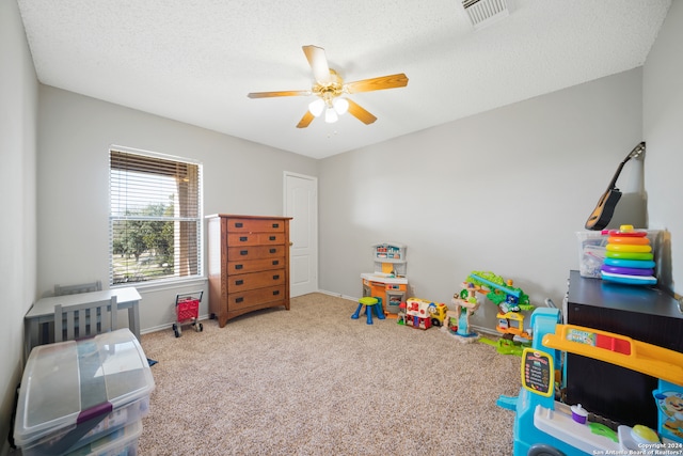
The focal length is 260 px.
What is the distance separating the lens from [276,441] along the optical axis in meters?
1.35

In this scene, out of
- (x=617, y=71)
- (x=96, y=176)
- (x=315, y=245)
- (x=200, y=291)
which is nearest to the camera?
(x=617, y=71)

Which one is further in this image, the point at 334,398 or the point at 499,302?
the point at 499,302

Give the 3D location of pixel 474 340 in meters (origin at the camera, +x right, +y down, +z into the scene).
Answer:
(1.31, 1.11, 2.53)

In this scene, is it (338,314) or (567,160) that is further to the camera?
(338,314)

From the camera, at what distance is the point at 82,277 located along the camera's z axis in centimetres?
244

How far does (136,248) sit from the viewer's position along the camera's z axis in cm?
281

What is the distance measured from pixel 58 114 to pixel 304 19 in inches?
98.5

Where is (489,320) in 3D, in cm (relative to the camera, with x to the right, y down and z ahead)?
(159, 100, 276)

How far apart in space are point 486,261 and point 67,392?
3.28 m

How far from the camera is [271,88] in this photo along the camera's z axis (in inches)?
91.7

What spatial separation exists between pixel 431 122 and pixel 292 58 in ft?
6.13

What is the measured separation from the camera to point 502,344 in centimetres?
239

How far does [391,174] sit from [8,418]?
12.3ft

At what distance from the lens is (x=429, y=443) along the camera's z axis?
1.33m

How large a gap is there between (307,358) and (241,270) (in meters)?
1.41

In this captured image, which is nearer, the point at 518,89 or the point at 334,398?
the point at 334,398

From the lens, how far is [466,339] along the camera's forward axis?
252 centimetres

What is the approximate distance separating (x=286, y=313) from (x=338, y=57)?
2.94 metres

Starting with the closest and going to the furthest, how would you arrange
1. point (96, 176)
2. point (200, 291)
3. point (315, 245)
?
point (96, 176) → point (200, 291) → point (315, 245)

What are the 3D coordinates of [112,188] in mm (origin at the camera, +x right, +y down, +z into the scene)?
(-2370, -409, 2652)

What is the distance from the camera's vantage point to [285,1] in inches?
56.8

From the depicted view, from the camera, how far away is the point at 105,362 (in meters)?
1.38
